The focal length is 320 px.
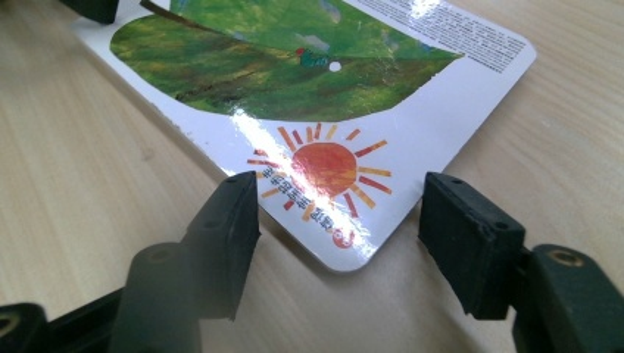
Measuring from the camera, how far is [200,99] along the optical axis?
5.24 inches

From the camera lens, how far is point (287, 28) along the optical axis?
151 millimetres

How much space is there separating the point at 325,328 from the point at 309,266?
0.019 meters

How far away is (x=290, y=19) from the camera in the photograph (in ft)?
0.503

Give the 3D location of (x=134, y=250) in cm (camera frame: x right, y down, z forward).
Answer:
(-6.3, 2.7, 11.4)

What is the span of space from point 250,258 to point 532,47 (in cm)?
14.7

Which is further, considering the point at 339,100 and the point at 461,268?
the point at 339,100

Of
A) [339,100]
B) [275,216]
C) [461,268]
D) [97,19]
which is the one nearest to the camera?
[461,268]

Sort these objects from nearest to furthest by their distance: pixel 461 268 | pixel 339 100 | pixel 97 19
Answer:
pixel 461 268, pixel 339 100, pixel 97 19

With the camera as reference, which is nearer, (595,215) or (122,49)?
(595,215)

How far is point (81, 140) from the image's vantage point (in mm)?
140

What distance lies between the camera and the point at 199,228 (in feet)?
0.217

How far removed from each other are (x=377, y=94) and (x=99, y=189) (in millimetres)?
115

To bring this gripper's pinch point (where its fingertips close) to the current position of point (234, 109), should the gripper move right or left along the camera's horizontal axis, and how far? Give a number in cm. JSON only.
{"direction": "left", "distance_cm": 3.7}

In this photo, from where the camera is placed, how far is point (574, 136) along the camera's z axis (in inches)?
4.83

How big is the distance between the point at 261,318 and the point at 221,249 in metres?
0.046

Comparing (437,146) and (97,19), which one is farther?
(97,19)

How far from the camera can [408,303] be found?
0.099 metres

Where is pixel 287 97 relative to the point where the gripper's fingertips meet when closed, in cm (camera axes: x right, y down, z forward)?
(-1.8, -3.5, 0.6)

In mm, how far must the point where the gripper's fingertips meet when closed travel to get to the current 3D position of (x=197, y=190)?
54

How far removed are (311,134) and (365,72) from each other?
3.9 centimetres

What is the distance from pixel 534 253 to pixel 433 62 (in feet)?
0.303

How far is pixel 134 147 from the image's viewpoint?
13.6 centimetres

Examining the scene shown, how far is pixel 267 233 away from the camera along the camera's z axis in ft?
0.337

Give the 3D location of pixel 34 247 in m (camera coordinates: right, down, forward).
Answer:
(-0.102, 0.027, 0.117)

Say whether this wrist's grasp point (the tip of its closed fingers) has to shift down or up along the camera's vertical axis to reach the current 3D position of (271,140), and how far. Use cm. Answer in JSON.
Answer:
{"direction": "up", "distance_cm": 1.8}

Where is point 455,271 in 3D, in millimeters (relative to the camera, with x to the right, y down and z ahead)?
(34, 23, 76)
